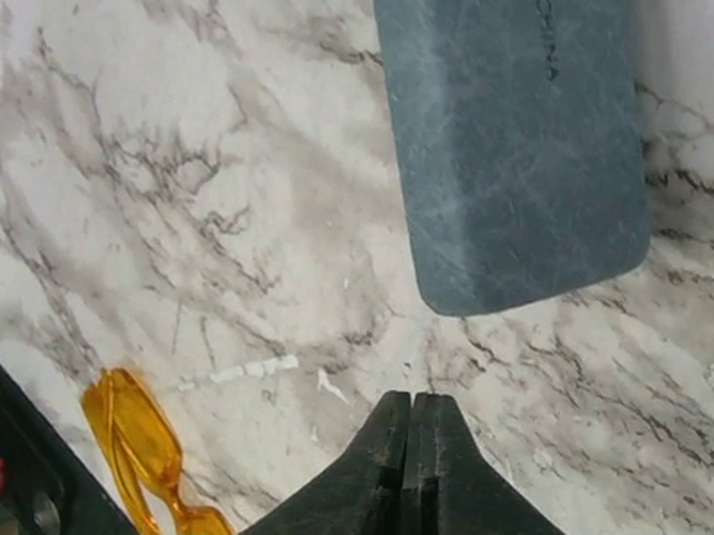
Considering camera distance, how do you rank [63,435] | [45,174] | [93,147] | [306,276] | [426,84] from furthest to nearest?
[63,435]
[45,174]
[93,147]
[306,276]
[426,84]

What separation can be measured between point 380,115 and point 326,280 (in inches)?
2.70

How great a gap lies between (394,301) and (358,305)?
0.02 m

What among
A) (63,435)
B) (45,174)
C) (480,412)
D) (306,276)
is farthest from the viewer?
(63,435)

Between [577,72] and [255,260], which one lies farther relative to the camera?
[255,260]

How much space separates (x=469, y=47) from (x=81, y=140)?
11.69 inches

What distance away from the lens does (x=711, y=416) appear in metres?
0.21

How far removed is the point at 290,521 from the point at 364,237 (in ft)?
0.68

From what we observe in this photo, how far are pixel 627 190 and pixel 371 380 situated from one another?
143 mm

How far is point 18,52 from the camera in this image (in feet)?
1.42

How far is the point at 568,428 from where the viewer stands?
241 mm

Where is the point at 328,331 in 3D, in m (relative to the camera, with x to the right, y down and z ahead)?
(-0.010, 0.026, 0.310)

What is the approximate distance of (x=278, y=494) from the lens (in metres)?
0.35

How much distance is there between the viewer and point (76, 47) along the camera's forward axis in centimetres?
39.7

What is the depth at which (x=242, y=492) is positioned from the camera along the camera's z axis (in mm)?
367

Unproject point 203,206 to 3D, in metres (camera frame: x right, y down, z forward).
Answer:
(-0.065, -0.026, 0.350)

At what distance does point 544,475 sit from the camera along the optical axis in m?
0.25

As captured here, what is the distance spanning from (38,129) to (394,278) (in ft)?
0.81

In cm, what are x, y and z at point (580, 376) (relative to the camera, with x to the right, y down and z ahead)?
(7.0, 3.4, 23.5)

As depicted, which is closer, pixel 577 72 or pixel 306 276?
pixel 577 72

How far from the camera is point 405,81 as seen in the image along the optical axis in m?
0.16

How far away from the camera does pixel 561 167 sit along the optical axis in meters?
0.17

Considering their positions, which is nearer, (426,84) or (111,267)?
(426,84)
